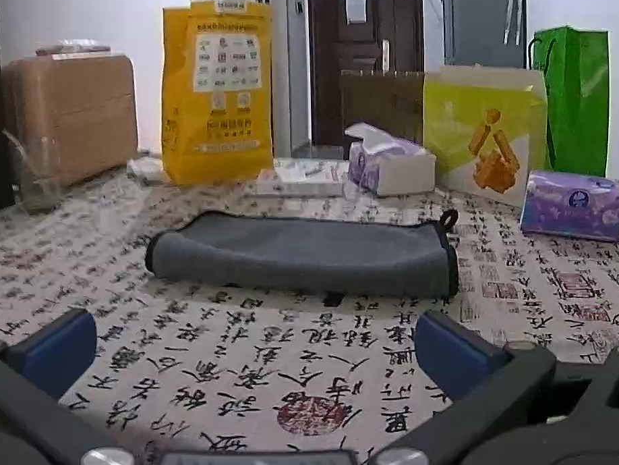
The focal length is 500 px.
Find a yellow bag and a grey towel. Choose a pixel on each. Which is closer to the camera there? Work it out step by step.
Yellow bag: at (216, 48), depth ≈ 76.9 cm
Grey towel: at (216, 250), depth ≈ 46.8 cm
Depths: 46.8 < 76.9
Closer: grey towel
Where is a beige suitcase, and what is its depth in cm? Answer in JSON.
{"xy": [78, 100], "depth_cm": 83.5}
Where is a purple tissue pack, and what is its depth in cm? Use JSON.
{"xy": [565, 204], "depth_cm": 51.8}
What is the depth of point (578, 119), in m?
0.638
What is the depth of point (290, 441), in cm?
25.8
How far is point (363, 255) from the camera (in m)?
0.489
